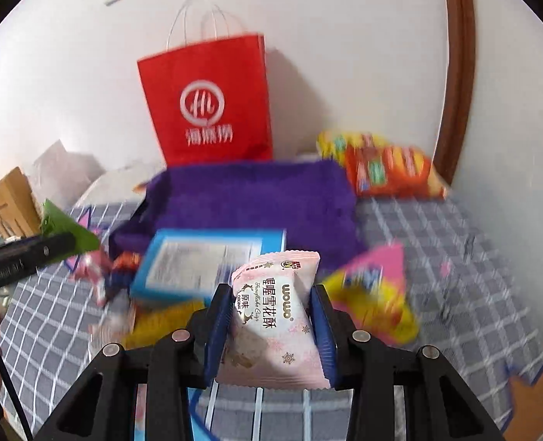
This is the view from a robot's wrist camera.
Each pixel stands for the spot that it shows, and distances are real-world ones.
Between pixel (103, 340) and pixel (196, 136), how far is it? 14.9 inches.
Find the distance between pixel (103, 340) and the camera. 7.4 inches.
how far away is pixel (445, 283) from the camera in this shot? 9.3 inches.
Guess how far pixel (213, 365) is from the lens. 2.7 inches.
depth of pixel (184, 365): 2.4 inches.
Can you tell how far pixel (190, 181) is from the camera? 17.1 inches.
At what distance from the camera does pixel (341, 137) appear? 17.8 inches.
